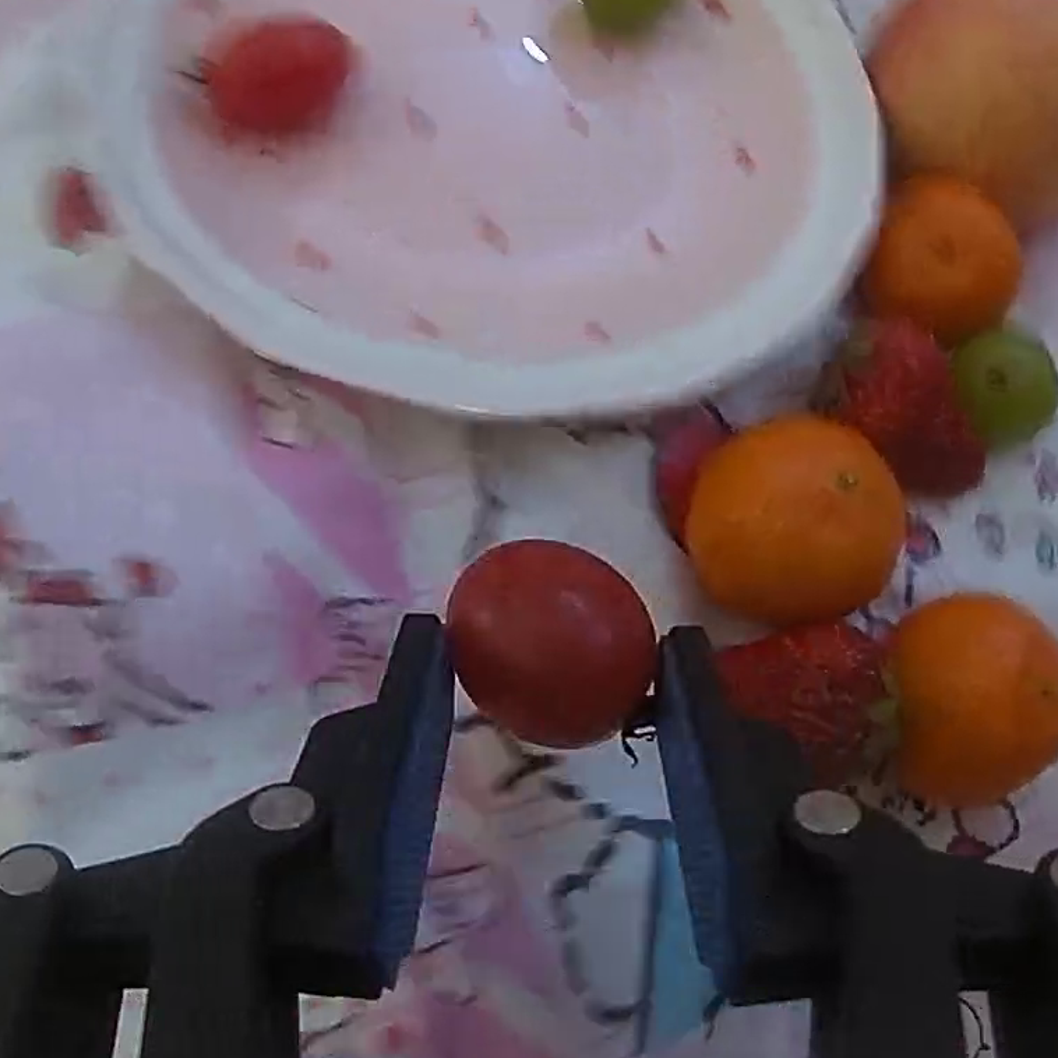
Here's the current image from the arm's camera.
**I'm trying to figure out which is smaller in real life, the plate seen at 525,218 or the small red tomato seen at 547,634. Which is it?**
The small red tomato.

**For reaching the small red tomato seen at 547,634, does the plate seen at 525,218 go up or down in the picture?**
Down.

**Against the small red tomato seen at 547,634 as a reference, what is the depth of the plate seen at 525,218 relative to the camera? Answer farther or closer.**
Farther.

